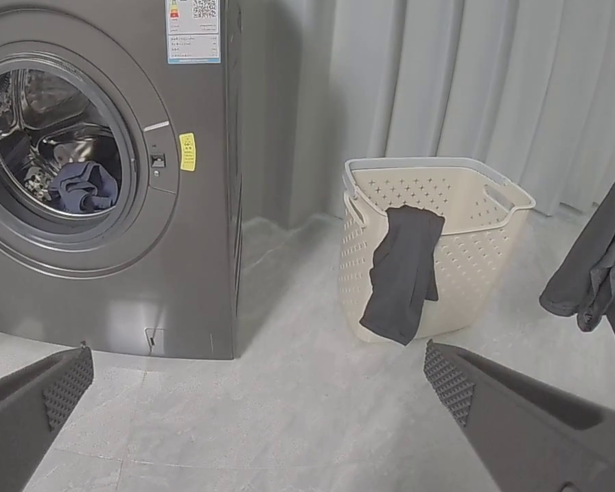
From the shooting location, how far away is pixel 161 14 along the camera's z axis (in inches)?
13.26

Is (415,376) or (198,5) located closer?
(198,5)

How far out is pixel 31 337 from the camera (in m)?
0.667

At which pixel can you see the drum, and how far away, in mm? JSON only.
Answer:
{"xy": [66, 173], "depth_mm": 589}

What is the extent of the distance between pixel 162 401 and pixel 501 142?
49.84 inches

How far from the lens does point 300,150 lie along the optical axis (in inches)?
39.39

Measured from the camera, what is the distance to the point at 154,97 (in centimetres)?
40.2

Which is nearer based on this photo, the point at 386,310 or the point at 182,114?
the point at 182,114

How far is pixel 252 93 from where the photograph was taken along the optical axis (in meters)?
0.927

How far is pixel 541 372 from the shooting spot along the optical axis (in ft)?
2.539

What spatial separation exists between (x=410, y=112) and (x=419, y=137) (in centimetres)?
8.3

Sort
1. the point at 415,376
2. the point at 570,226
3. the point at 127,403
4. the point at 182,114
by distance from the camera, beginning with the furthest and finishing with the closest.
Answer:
the point at 570,226, the point at 415,376, the point at 127,403, the point at 182,114

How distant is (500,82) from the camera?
1.006 m

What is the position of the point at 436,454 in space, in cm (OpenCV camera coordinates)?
(24.3, 38.9, 62.4)

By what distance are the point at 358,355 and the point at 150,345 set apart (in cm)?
44.2

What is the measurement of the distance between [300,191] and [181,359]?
604 mm

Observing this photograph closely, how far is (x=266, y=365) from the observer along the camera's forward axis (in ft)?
2.489

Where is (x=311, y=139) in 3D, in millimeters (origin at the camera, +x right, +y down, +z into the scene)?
(15, -307, 1010)
